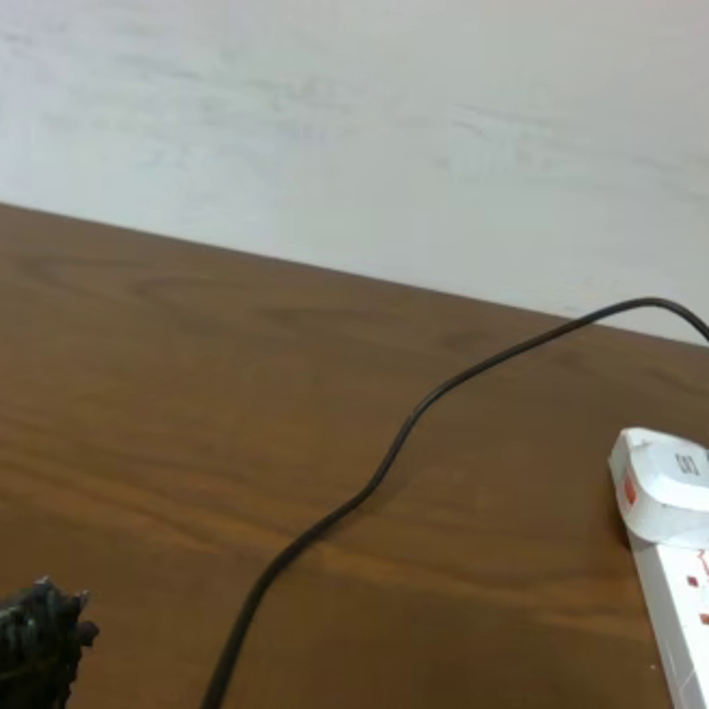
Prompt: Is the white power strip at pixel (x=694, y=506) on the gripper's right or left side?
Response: right

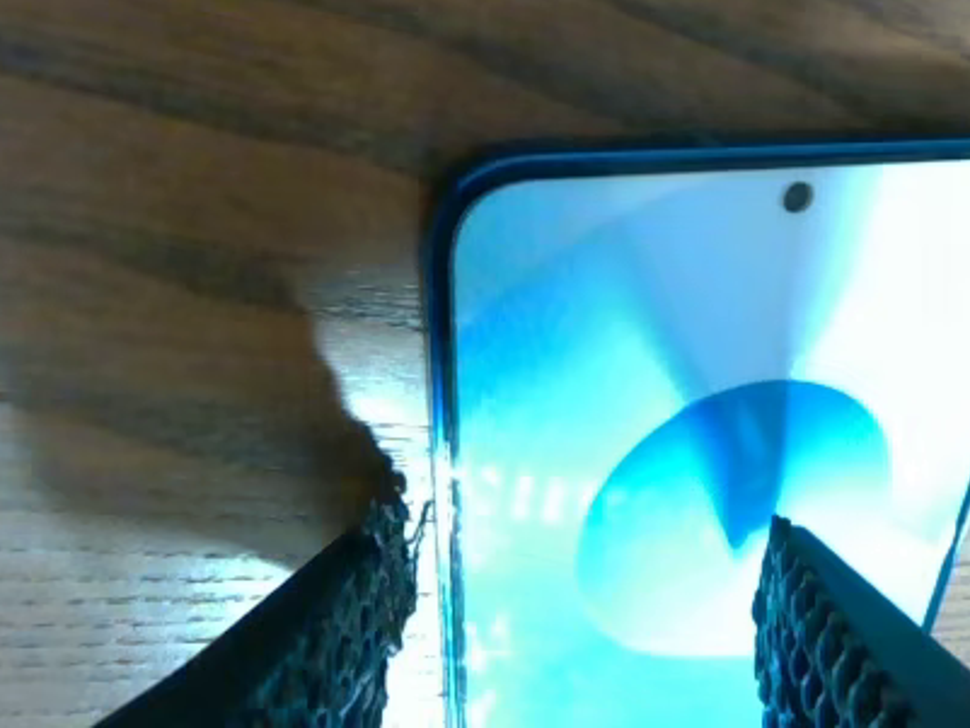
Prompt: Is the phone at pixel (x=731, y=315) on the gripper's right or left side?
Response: right

